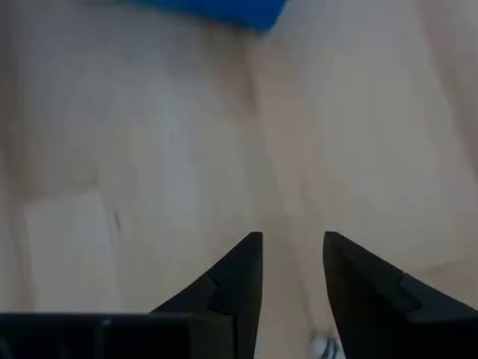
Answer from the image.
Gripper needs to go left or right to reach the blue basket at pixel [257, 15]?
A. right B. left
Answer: B
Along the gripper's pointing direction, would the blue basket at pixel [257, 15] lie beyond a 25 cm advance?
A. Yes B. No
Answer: B
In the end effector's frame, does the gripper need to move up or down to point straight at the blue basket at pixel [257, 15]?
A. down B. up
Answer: B
